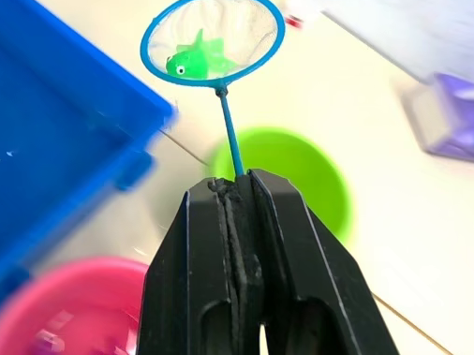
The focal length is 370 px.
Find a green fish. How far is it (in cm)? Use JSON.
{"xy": [195, 59], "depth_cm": 18.3}
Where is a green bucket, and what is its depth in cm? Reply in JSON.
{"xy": [328, 187], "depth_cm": 29.9}
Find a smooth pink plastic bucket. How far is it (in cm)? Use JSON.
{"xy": [99, 304], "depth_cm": 23.5}
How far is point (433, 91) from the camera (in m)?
0.505
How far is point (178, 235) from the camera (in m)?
0.068
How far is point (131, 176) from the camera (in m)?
0.296
